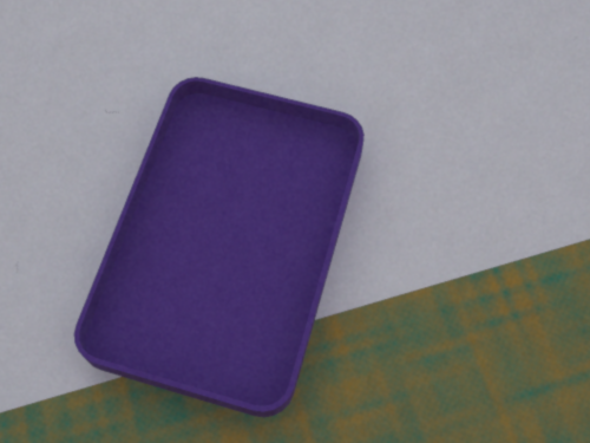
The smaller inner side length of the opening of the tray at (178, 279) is 2.6 inches.
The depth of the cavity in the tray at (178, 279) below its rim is 0.3 inches.
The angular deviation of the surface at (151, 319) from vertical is 90 deg.
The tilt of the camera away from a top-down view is 23 deg.
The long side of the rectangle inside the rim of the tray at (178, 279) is 3.9 inches.
